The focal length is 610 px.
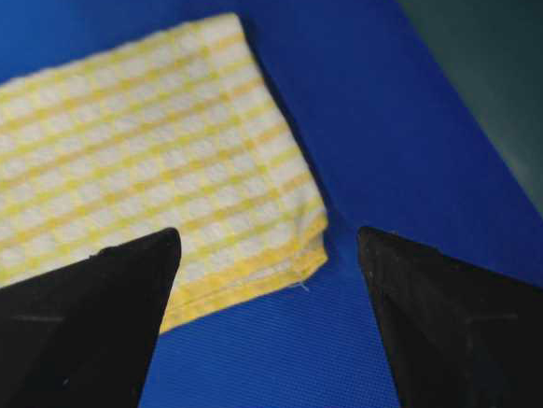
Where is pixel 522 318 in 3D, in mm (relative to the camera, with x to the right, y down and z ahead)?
(36, 16, 86)

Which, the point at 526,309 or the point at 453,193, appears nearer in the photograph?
the point at 526,309

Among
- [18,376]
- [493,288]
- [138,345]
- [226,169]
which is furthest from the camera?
[226,169]

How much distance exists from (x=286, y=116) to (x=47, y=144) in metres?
0.114

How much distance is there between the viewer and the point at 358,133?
0.295m

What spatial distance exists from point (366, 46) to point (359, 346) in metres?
0.155

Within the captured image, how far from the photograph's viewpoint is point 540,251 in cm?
27.5

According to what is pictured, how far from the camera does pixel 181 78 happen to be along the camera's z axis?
0.299m

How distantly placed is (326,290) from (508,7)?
0.187 m

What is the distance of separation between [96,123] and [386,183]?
0.458ft

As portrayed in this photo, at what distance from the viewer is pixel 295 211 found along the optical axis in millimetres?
272

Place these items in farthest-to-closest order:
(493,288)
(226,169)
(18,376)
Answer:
(226,169) → (493,288) → (18,376)

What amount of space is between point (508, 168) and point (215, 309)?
155 millimetres

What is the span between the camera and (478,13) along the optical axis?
0.324 metres

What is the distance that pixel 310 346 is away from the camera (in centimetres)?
25.5

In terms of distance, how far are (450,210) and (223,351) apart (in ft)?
0.400

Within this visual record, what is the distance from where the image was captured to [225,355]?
252 millimetres

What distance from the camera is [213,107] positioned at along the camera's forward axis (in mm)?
293

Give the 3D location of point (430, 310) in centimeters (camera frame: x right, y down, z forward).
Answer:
(2.7, 1.8, 10.3)

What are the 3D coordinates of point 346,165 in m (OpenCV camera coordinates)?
(0.036, -0.018, 0.288)

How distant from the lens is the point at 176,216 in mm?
271

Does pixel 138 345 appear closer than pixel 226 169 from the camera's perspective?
Yes
